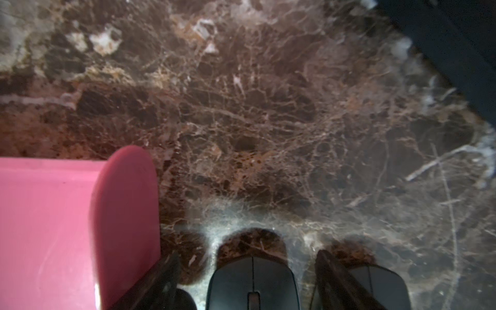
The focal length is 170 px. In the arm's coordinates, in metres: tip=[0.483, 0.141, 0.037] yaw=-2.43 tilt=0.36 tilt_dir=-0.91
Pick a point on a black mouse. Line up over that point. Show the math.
Black mouse: at (254, 283)
Where the gripper would land: (246, 238)
Offset right in the picture ≈ 0.005 m
Offset up in the picture ≈ -0.016 m
Picture right, in the arm's axes = (cos(yaw), sin(yaw)) = (cos(-2.43), sin(-2.43)) = (-0.757, -0.653)
Picture up, in the arm's axes = (-sin(yaw), cos(yaw)) = (0.653, -0.757)
Move = offset right · picture right + offset up · picture up = 0.005 · (-0.757, -0.653) + (-0.016) · (0.653, -0.757) = (-0.014, 0.009) m
New position = tip + move = (0.483, 0.141) + (-0.014, 0.009) = (0.469, 0.150) m
Distance to move = √((-0.014)² + 0.009²) = 0.017 m
Lined up before the move (within 0.02 m)? 0.017 < 0.02, so yes
